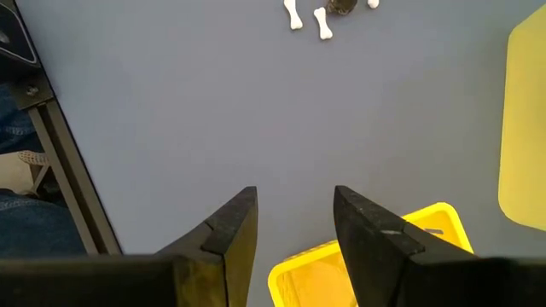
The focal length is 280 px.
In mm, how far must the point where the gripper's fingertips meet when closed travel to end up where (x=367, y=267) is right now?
37

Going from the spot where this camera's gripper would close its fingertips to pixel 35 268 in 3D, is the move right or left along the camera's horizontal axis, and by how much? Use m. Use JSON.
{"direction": "left", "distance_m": 0.041}

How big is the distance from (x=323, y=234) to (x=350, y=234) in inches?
4.72

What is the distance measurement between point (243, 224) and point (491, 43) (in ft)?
0.900

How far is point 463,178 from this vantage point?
0.217 m

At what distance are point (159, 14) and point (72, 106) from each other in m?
0.093

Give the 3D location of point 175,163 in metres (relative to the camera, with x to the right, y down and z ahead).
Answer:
(-0.070, 0.007, 0.201)

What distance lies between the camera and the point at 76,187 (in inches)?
7.60

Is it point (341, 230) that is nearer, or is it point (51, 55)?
point (341, 230)

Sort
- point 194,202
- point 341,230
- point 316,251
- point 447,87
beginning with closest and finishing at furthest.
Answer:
point 341,230 < point 316,251 < point 194,202 < point 447,87

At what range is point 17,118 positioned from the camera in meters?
0.197

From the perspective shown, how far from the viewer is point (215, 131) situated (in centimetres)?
20.5

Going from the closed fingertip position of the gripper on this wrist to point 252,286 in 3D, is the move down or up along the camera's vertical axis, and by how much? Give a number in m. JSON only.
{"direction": "down", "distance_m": 0.076}

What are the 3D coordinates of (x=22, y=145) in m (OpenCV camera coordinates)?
(-0.187, -0.006, 0.206)

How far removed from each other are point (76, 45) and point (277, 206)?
0.191 metres

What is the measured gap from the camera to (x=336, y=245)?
5.76 inches

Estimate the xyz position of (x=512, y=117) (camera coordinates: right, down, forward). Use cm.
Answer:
(19.1, -2.9, 21.8)

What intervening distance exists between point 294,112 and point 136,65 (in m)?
0.123

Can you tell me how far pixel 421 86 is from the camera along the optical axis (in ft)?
0.731

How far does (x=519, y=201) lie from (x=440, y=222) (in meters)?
0.090

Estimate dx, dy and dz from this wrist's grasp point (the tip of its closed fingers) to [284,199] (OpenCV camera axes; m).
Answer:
(-0.001, 0.015, 0.095)

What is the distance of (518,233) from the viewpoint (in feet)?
0.707

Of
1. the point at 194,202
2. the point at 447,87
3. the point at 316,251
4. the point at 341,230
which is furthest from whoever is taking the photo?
the point at 447,87

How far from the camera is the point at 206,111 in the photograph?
8.12 inches

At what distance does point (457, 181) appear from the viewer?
217 mm

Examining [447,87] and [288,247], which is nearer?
[288,247]

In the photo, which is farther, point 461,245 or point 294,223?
point 294,223
